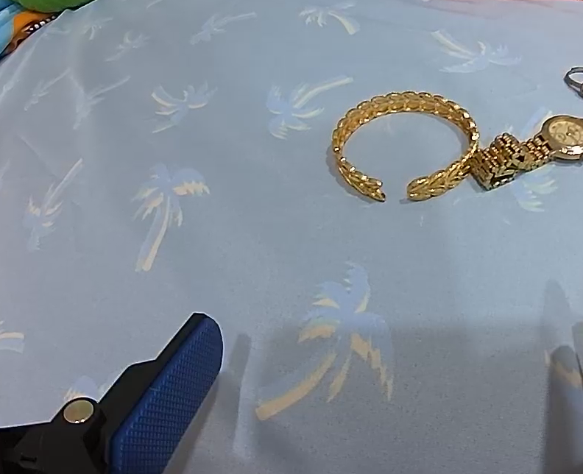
sensor-to-spot at pixel (288, 250) distance (inches): 6.4
spatial distance the spot at pixel (492, 442) to the spot at pixel (288, 250) (inches): 3.7
the spot at pixel (352, 298)/the spot at pixel (492, 442) closer to camera: spot at pixel (492, 442)
depth gap the spot at pixel (171, 43) vs the spot at pixel (230, 402) (inches): 6.6
estimated 3D distance, the spot at pixel (171, 43) to the spot at pixel (383, 421) (inches): 11.3
camera range to the spot at pixel (457, 83) (inches): 7.6
